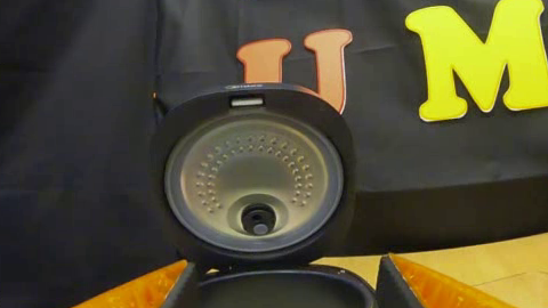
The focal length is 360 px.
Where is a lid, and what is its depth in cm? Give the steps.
Location: (250, 144)
Edge pixels: (155, 180), (352, 169)
Apparent span = √((352 − 155)² + (180 − 169)²) = 197 px
Real span ≈ 21.1 cm
Distance = focal length × real span / apparent span = 360 × 21.1 / 197 = 38.6 cm
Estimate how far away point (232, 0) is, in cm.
100.7
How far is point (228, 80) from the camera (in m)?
0.97
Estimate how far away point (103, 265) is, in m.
0.80
